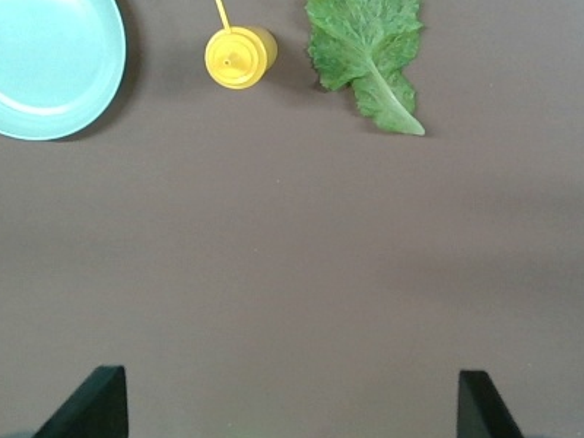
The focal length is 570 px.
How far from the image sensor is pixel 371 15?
0.530 meters

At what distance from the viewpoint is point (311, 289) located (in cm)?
64.4

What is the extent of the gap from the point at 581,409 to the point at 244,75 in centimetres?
56.4

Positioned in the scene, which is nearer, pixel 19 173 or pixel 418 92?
pixel 418 92

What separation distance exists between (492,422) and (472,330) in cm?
55.6

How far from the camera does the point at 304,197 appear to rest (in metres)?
0.611

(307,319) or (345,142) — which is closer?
(345,142)

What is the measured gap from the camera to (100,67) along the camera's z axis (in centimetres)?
57.7

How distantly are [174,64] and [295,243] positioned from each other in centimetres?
22.7

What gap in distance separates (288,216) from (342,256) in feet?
0.244

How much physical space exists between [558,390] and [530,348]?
6.8 centimetres

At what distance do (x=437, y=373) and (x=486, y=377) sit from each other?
1.838 ft

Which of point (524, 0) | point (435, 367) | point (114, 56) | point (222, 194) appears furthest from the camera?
point (435, 367)

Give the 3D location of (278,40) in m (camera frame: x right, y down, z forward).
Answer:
(-0.014, -0.180, 0.560)

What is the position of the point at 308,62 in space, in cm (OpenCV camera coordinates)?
(1.7, -16.0, 56.5)

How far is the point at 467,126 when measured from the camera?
57.1cm

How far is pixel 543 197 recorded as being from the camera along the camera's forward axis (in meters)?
0.588

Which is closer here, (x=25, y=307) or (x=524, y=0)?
(x=524, y=0)

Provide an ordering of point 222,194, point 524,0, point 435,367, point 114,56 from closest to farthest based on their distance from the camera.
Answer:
point 524,0 < point 114,56 < point 222,194 < point 435,367

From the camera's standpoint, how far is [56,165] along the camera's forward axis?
62.2 cm

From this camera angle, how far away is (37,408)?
0.723 meters

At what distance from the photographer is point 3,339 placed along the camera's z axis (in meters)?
0.696

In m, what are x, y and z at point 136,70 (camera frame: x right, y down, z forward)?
(-0.159, -0.152, 0.582)
